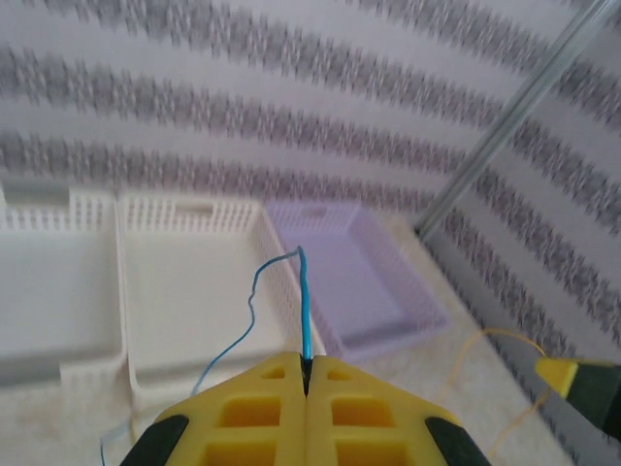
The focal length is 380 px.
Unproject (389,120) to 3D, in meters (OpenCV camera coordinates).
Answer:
(0.177, -0.239, 0.789)

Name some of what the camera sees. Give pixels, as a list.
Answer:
- blue wire [303,291]

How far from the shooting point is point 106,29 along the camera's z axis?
51.9cm

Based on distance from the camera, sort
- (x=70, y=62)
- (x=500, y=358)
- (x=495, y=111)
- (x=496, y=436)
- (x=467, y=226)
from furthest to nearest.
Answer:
(x=467, y=226) → (x=495, y=111) → (x=500, y=358) → (x=496, y=436) → (x=70, y=62)

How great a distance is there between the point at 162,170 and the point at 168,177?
19 mm

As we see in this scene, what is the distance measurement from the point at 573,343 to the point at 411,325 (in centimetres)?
32.0

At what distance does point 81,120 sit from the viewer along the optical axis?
59.5 centimetres

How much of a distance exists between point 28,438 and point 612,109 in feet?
3.36

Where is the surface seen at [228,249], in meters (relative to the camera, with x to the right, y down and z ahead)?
(-0.142, 0.026, 0.721)

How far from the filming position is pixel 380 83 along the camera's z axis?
0.72m

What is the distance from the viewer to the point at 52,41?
1.669ft

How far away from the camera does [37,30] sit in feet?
1.63

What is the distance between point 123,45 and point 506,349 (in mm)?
948

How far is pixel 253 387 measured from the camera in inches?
2.92

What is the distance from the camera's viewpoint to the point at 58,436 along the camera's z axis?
42.0 cm

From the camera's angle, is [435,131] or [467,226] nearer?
[435,131]

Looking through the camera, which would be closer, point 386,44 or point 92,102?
point 92,102

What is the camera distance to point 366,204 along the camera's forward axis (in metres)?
0.96
